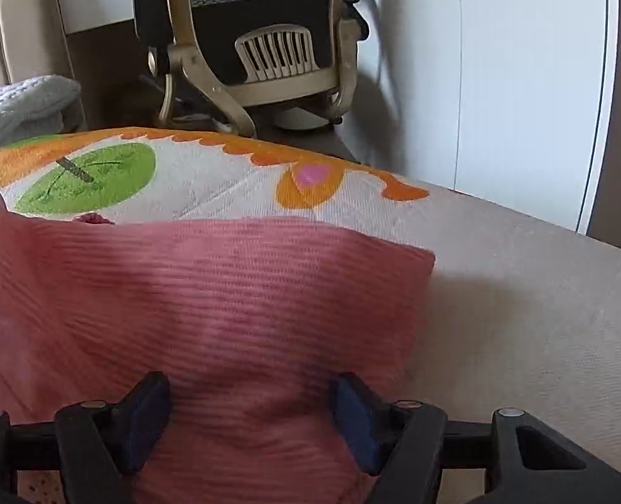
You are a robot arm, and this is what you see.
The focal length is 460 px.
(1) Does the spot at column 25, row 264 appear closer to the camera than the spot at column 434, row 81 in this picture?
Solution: Yes
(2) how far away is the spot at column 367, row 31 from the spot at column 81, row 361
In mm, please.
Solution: Roughly 1177 mm
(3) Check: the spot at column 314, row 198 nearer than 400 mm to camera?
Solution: Yes
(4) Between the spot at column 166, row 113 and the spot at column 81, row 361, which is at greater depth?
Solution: The spot at column 166, row 113
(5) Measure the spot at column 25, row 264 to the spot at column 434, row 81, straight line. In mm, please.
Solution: Roughly 944 mm
